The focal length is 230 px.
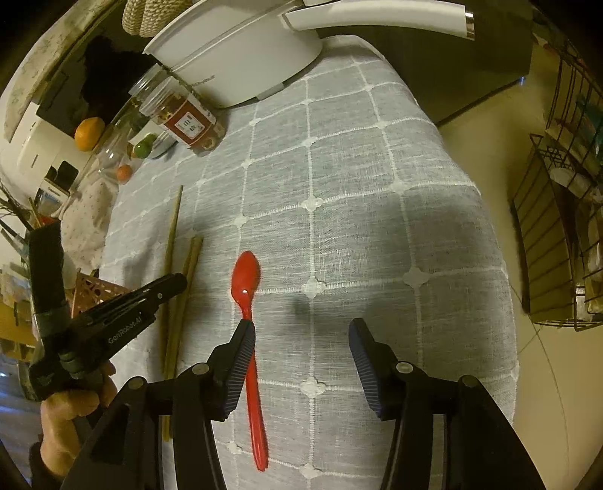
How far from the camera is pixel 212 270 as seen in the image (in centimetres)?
20.6

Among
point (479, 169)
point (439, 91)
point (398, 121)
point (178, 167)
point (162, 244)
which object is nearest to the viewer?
point (398, 121)

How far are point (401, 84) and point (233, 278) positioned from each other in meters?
0.264

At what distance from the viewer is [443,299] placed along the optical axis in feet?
0.402

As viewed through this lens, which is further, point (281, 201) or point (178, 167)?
point (178, 167)

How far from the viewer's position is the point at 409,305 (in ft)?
0.431

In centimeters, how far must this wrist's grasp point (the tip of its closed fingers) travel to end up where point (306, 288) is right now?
4.0

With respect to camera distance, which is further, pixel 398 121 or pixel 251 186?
pixel 251 186

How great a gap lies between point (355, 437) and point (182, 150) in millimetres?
420

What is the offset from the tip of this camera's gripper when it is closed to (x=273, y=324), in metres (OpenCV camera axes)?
(-0.023, 0.007, 0.037)

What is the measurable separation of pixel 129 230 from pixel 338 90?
377mm

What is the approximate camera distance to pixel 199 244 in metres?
0.223

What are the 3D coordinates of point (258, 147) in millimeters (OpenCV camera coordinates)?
(-49, -128, 227)

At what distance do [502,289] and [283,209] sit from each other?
177 mm

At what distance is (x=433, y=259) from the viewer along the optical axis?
132mm

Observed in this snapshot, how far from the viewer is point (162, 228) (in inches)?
10.41

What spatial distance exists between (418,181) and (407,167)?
0.049ft

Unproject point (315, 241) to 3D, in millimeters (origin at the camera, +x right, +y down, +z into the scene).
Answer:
(9, -17, 171)

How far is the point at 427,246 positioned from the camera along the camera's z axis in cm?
13.6

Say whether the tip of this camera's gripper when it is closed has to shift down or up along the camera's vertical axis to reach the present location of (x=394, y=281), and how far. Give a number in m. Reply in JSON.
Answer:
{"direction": "up", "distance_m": 0.026}

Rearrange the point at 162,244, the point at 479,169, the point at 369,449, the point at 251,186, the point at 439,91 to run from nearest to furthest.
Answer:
the point at 369,449 < the point at 251,186 < the point at 162,244 < the point at 439,91 < the point at 479,169

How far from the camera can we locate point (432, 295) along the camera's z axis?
127 mm

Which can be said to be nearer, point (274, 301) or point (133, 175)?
point (274, 301)

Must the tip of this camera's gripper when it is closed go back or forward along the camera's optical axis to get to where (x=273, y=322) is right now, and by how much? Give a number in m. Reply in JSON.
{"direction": "forward", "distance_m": 0.038}

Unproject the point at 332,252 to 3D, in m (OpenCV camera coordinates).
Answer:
(0.021, -0.009, 0.163)

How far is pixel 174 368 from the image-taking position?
19.1 cm

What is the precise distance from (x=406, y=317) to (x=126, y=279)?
1.196 ft
